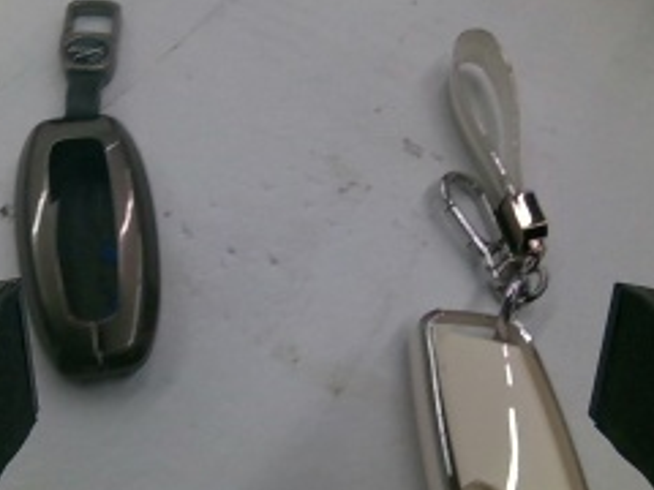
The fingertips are 7 centimeters off the table.
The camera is 17 centimeters above the table.
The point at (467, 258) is 0 centimeters above the table.
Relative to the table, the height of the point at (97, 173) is 2 centimeters.
